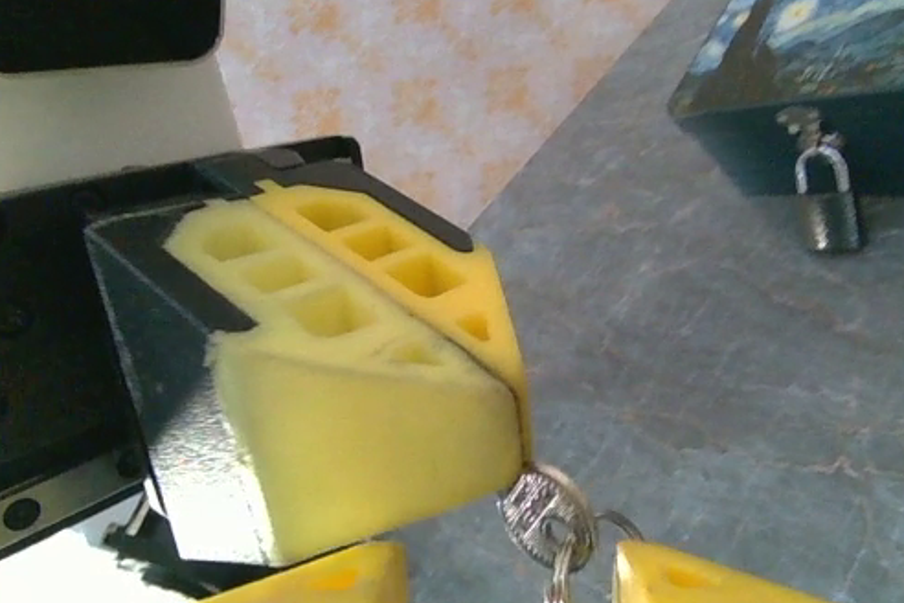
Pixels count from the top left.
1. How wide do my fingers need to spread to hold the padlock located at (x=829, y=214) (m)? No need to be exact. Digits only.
0.02
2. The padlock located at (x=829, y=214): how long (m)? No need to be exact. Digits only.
0.05
